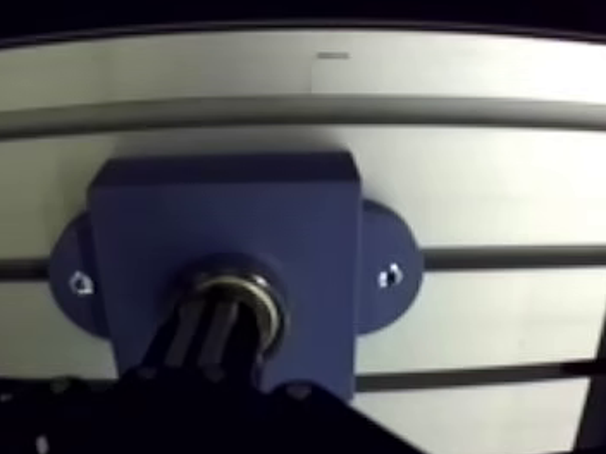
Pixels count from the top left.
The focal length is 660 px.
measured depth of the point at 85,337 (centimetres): 22.2
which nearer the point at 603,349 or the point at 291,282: point at 291,282
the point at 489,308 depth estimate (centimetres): 22.3
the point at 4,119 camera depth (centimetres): 19.5
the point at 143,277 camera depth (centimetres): 18.5
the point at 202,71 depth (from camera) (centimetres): 18.6
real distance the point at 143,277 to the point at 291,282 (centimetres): 4.3
